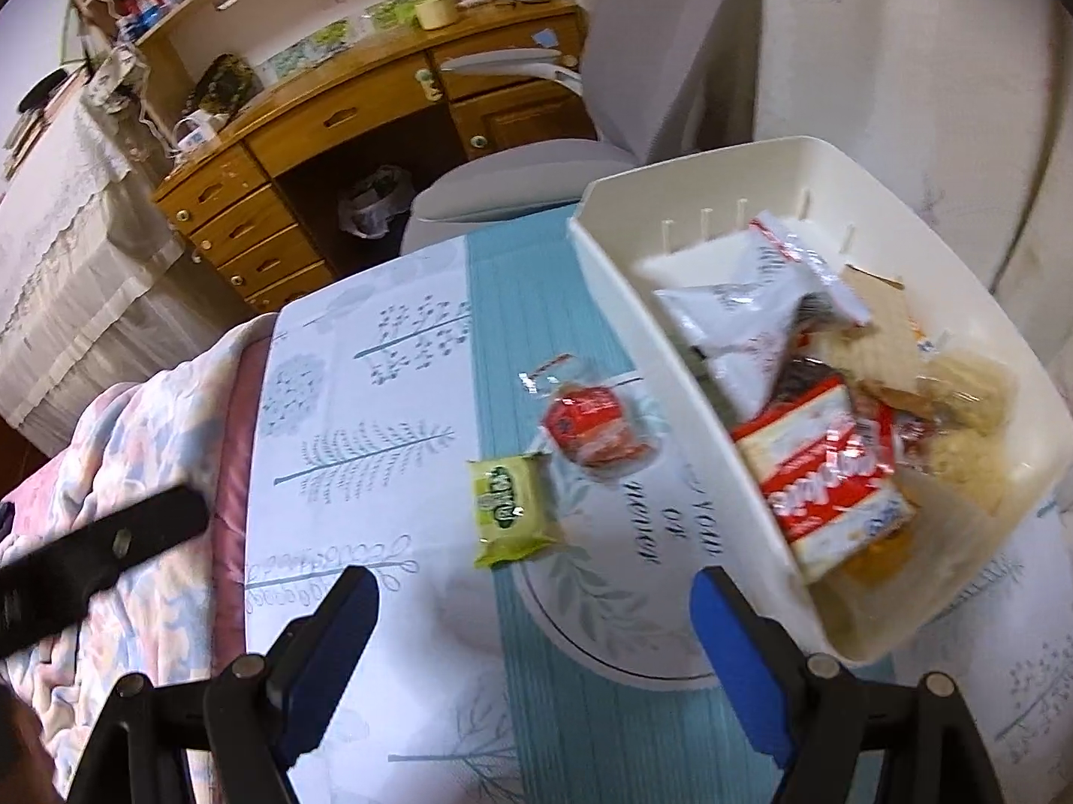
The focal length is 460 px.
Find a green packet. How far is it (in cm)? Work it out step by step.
Position in the image: (514, 519)
Endpoints: (504, 457), (518, 561)
Apparent span = √((518 − 504)² + (561 − 457)²) = 105 px
Physical span ≈ 6.3 cm
Distance from the camera = focal length × physical span ÷ apparent span = 460 × 6.3 ÷ 105 = 27.6 cm
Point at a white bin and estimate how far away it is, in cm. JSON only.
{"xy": [691, 410], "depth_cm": 21.0}
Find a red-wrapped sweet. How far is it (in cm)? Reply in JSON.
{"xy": [593, 425], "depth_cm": 26.2}
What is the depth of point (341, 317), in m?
0.400
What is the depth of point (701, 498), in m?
0.262
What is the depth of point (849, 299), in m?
0.215
